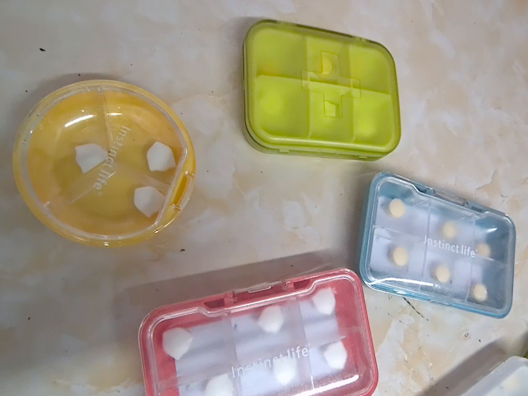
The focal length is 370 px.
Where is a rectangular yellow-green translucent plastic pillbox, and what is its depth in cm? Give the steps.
Location: (321, 77)
Endpoints: (244, 84), (397, 95)
Size in pixels = √((397 − 244)² + (95 − 84)²) = 153 px
True size ≈ 9.6 cm
Distance = focal length × true size / size in pixels = 370 × 9.6 / 153 = 23.2 cm
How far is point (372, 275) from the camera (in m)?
0.211
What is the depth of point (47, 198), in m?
0.163
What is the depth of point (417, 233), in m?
0.224
